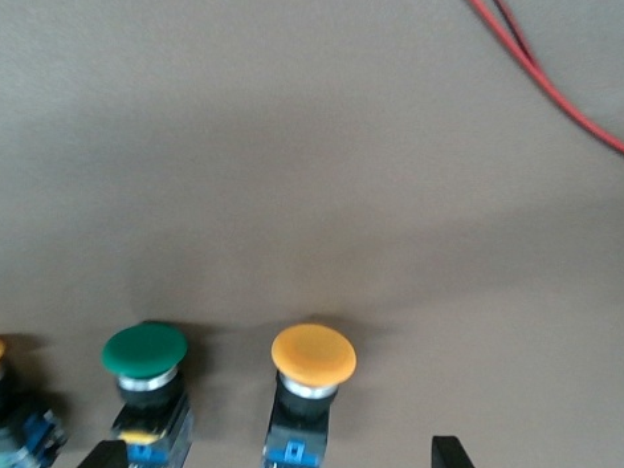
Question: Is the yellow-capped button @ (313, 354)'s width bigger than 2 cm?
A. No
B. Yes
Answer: B.

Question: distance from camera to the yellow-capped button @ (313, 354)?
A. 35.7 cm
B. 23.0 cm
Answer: B.

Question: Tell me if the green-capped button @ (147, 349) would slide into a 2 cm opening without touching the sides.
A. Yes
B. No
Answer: B.

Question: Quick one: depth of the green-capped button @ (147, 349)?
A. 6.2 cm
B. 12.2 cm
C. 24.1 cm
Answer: C.

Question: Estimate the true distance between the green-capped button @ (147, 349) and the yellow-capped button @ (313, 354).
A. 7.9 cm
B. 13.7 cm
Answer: A.

